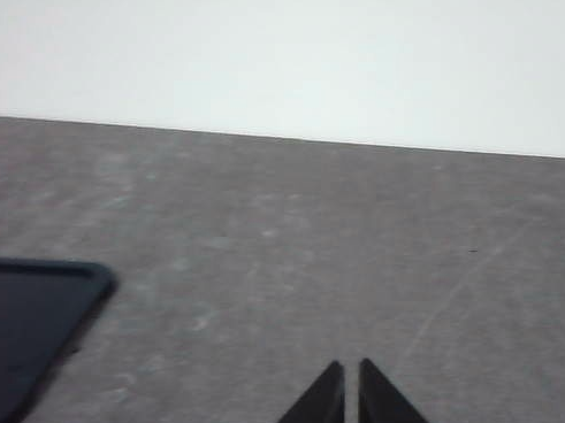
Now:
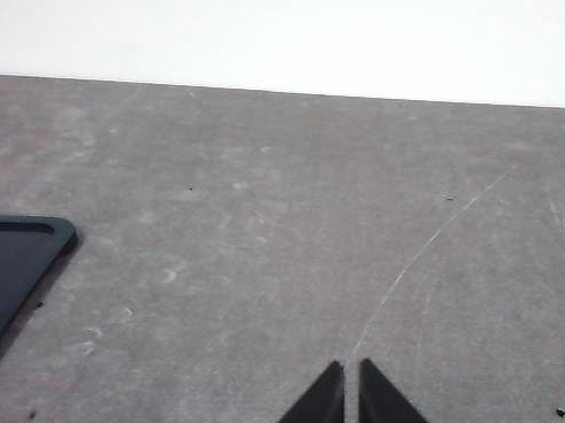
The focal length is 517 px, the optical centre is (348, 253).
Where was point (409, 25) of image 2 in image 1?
[434, 79]
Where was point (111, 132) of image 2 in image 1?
[148, 179]
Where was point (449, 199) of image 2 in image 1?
[472, 250]
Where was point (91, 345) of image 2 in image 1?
[123, 392]
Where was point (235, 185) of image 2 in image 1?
[264, 233]
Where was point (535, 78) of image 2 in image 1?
[558, 130]
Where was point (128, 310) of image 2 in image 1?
[159, 358]
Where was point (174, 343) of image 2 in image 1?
[202, 391]
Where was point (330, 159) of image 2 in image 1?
[356, 207]
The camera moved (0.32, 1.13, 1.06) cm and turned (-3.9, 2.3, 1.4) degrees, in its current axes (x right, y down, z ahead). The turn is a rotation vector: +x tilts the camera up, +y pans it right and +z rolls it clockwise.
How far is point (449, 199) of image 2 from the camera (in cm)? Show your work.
In image 1: (472, 250)
Lens distortion: small
With the camera's turn undone = (472, 250) rotated by (3.9, -2.3, -1.4) degrees = (450, 212)
Parallax in y = 212 - 199 = 13 px
Pixels from centre = 212 - 253 = -41 px
Depth = (focal length * move down - pixels from centre * move ahead) / parallax = (517 * 1.13 - (-41) * 1.06) / 13 = (584.21 - (-43.46)) / 13 = 627.67 / 13 = 48.3 cm
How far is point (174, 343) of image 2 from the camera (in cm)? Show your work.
In image 1: (202, 391)
Lens distortion: small
With the camera's turn undone = (202, 391) rotated by (3.9, -2.3, -1.4) degrees = (185, 359)
Parallax in y = 359 - 343 = 16 px
Pixels from centre = 359 - 253 = 106 px
Depth = (focal length * move down - pixels from centre * move ahead) / parallax = (517 * 1.13 - 106 * 1.06) / 16 = (584.21 - 112.36) / 16 = 471.85 / 16 = 29.5 cm
